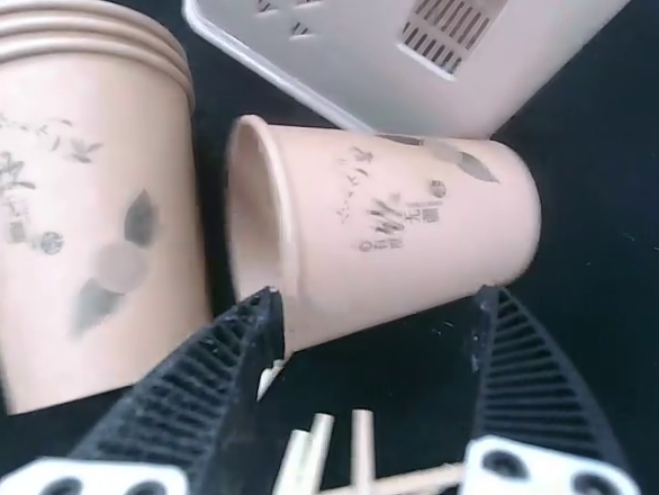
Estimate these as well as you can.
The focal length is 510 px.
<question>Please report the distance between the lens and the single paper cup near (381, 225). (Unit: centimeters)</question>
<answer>13.7</answer>
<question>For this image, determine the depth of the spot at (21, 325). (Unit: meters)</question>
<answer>0.129</answer>
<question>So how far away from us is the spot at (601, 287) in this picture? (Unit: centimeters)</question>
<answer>21.2</answer>
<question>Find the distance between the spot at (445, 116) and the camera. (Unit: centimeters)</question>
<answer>17.8</answer>
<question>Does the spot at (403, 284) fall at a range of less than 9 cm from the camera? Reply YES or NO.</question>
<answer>NO.</answer>
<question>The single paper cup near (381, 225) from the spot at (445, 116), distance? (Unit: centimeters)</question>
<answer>6.4</answer>
